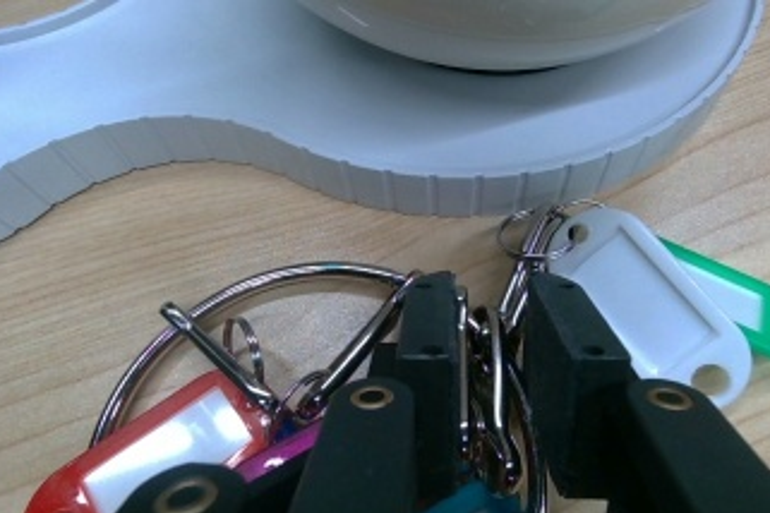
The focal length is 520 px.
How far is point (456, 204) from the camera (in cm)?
12.2
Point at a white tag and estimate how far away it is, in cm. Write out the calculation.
Location: (684, 341)
Edge pixels: (570, 218), (730, 400)
Span in the image = √((730 - 570)² + (400 - 218)²) = 242 px
Physical span ≈ 4.7 cm
Depth = focal length × physical span / span in the image = 520 × 4.7 / 242 = 10.1 cm
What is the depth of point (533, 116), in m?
0.121
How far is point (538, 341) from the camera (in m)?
0.084
